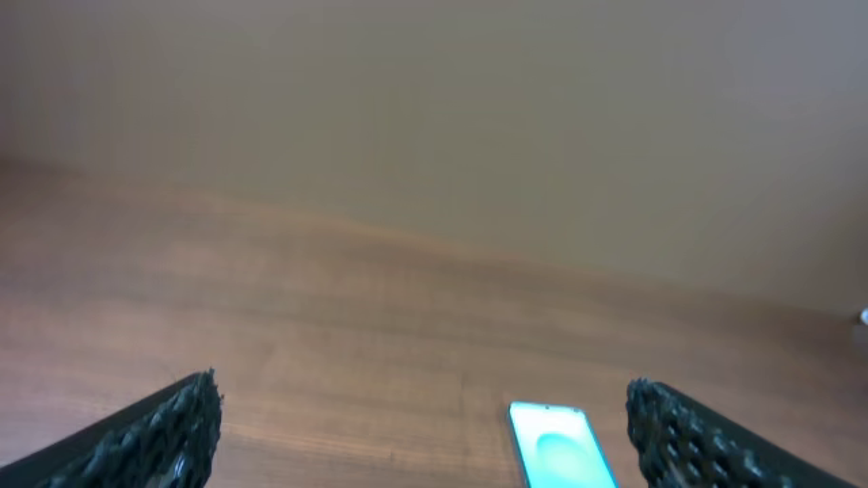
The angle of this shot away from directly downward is 65°.
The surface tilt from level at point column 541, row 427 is 4°.
